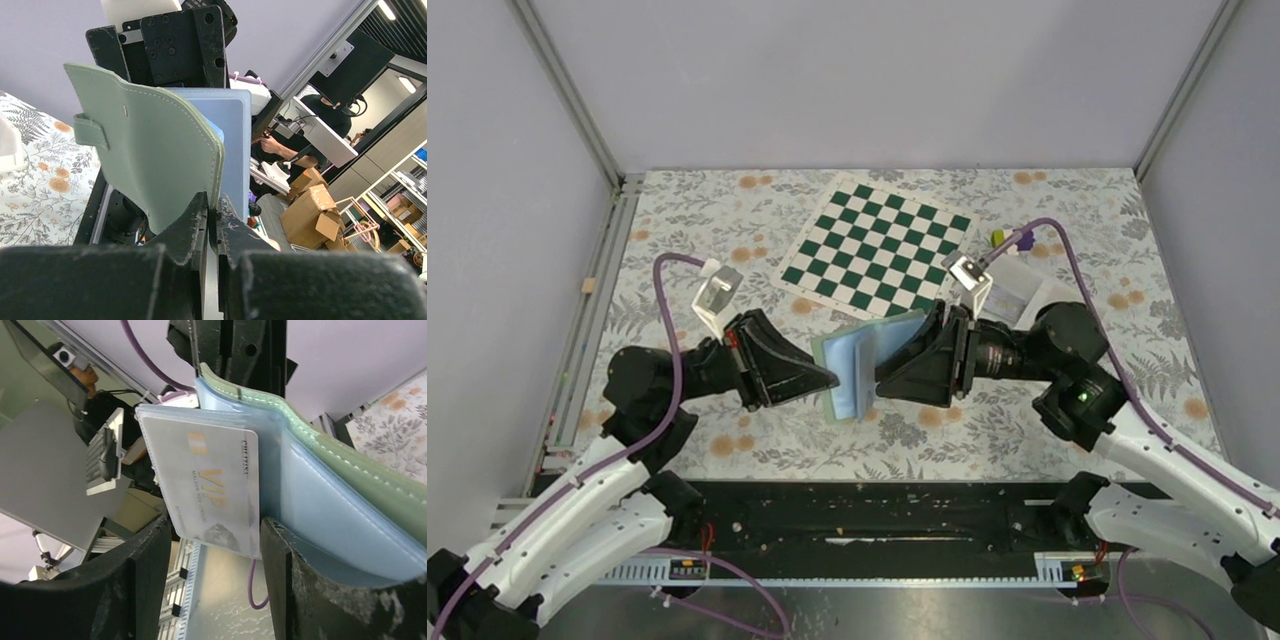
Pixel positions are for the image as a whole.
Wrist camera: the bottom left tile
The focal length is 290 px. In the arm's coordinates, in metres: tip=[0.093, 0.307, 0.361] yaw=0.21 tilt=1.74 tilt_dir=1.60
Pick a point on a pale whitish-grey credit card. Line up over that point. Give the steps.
Pale whitish-grey credit card: at (215, 486)
Where the gripper would land: (215, 518)
Offset right in the image ≈ 0.015 m
Offset up in the image ≈ -0.001 m
Image right, in the arm's axes = (cos(yaw), sin(yaw)) = (cos(0.21), sin(0.21)) = (0.978, 0.208)
Image up, in the arm's axes = (-sin(yaw), cos(yaw)) = (-0.208, 0.978)
Move = offset right × image right + offset up × image up = 0.015 × (0.978, 0.208) + (-0.001) × (-0.208, 0.978) = (0.015, 0.002) m
Target = tip + move = (0.093, 0.307) + (0.015, 0.002) = (0.108, 0.309) m
Distance to move = √(0.015² + 0.002²) = 0.015 m
Lined up before moving (within 0.02 m)? 0.015 < 0.02, so yes
